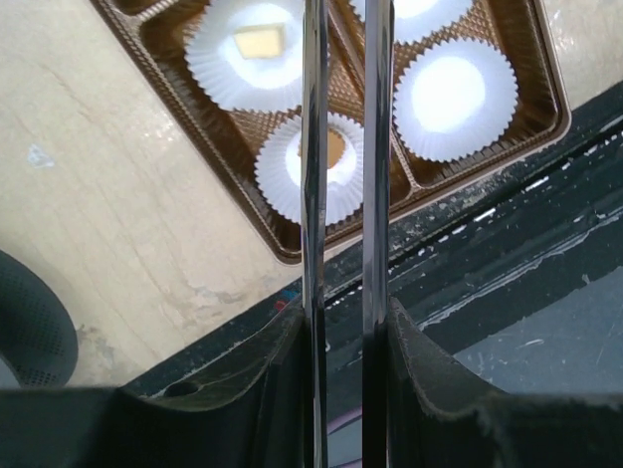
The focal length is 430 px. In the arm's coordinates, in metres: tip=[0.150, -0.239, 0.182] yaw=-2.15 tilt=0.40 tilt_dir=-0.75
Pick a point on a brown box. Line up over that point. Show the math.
Brown box: at (152, 17)
Spot straight below the gripper: (341, 169)
Gap right in the picture ≈ -0.095 m
Gap up in the picture ≈ 0.090 m
Picture right, in the arm's axes = (cos(yaw), sin(yaw)) = (cos(-2.15), sin(-2.15)) = (-0.547, -0.837)
Picture up, in the arm's axes = (-sin(yaw), cos(yaw)) = (0.837, -0.547)
Move = gap right × picture right + gap up × picture up = -0.095 × (-0.547, -0.837) + 0.090 × (0.837, -0.547) = (0.127, 0.030) m
Target = tip + move = (0.150, -0.239) + (0.127, 0.030) = (0.277, -0.209) m
Length of the move = √(0.127² + 0.030²) = 0.130 m
Lined up to begin with (within 0.02 m)? 0.130 ≥ 0.02, so no
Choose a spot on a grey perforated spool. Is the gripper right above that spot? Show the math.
Grey perforated spool: at (0, 299)
Spot straight below the gripper: (341, 169)
Gap right in the picture ≈ -0.266 m
Gap up in the picture ≈ -0.106 m
Picture right, in the arm's axes = (cos(yaw), sin(yaw)) = (cos(-2.15), sin(-2.15)) = (-0.547, -0.837)
Picture up, in the arm's axes = (-sin(yaw), cos(yaw)) = (0.837, -0.547)
Move = gap right × picture right + gap up × picture up = -0.266 × (-0.547, -0.837) + (-0.106) × (0.837, -0.547) = (0.057, 0.281) m
Target = tip + move = (0.150, -0.239) + (0.057, 0.281) = (0.207, 0.042) m
Length of the move = √(0.057² + 0.281²) = 0.287 m
Lined up (within 0.02 m)? 0.287 ≥ 0.02, so no
